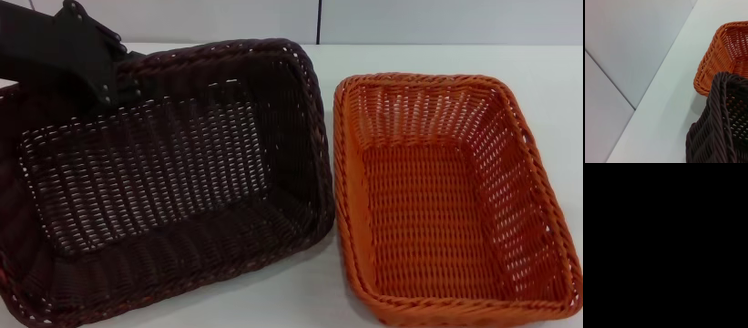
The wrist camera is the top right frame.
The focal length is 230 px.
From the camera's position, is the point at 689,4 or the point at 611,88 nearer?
the point at 611,88

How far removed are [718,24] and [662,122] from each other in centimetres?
32.7

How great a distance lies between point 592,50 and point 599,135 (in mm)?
185

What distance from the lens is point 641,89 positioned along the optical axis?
584 mm

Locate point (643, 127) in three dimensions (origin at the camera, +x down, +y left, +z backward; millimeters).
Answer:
(109, 54, -535)

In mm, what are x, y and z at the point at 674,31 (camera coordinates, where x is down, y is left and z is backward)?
(-145, -25, -667)

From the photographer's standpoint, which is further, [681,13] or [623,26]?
[681,13]

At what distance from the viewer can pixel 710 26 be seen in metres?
0.664

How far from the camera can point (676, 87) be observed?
574mm

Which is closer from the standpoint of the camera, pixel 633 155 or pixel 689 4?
pixel 633 155

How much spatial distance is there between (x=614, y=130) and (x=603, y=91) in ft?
0.337

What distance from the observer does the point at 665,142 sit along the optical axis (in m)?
0.487

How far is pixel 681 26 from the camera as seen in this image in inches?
27.21

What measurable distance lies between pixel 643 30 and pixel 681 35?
0.170m

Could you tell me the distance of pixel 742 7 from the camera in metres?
0.657

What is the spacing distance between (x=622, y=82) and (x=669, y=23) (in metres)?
0.225

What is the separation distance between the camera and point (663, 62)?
0.644 m

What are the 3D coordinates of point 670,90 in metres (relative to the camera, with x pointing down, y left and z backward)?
(0.024, -0.011, -0.575)

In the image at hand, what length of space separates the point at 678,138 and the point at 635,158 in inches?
4.07

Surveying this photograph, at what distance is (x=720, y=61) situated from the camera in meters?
0.508

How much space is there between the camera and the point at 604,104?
0.489 metres
